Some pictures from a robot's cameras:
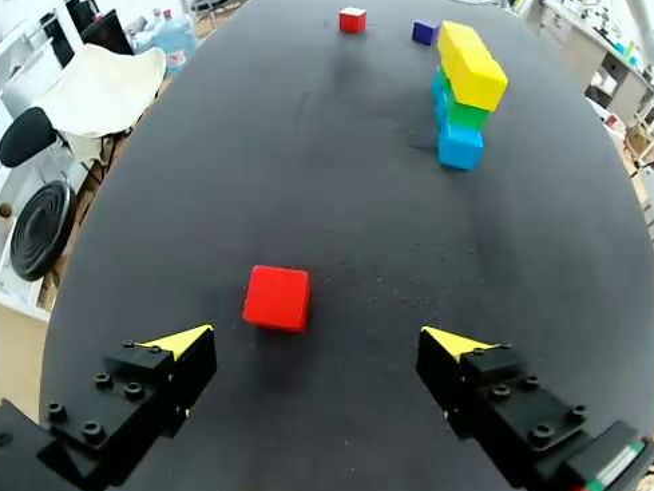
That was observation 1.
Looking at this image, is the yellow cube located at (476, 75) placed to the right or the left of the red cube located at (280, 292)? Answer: Right
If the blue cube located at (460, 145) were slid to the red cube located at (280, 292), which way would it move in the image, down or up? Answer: Down
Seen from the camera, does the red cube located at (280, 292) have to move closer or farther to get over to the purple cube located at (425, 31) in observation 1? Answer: Farther
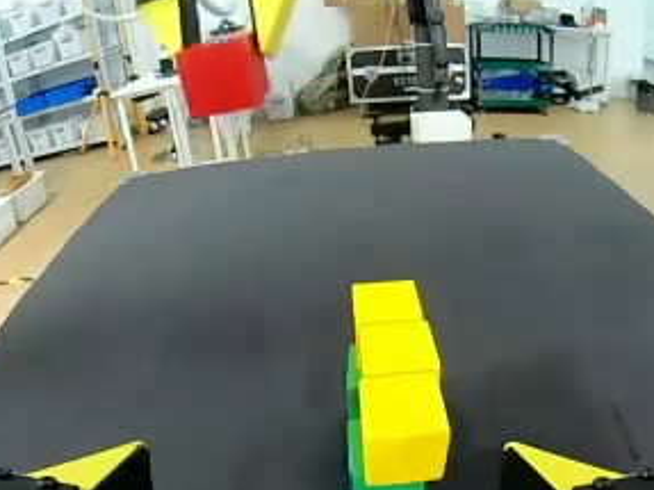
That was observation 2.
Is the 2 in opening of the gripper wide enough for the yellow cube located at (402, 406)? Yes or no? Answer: Yes
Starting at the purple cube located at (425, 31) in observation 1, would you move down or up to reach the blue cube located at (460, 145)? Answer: Down
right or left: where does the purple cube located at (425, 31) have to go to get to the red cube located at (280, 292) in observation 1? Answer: Left
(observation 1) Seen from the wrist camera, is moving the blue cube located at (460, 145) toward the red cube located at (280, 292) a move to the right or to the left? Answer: Left
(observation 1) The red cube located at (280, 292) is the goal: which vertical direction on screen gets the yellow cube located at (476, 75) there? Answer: Down
